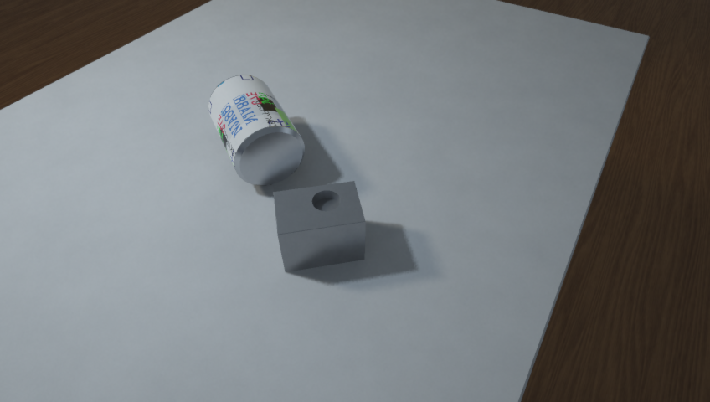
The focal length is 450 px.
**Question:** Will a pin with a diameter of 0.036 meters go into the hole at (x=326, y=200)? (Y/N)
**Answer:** N

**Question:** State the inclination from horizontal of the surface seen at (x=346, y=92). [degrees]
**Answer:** approx. 0°

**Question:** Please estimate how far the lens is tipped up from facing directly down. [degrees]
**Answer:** approx. 43°

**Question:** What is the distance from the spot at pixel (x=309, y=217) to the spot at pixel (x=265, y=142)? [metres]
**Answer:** approx. 0.102 meters

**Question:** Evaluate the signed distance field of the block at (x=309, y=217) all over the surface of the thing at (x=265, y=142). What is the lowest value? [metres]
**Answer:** approx. 0.060 meters

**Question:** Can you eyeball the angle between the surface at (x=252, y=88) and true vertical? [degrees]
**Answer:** approx. 74°

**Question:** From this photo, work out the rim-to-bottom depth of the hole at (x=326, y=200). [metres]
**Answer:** approx. 0.010 meters

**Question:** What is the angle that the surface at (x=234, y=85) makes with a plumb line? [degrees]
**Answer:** approx. 82°

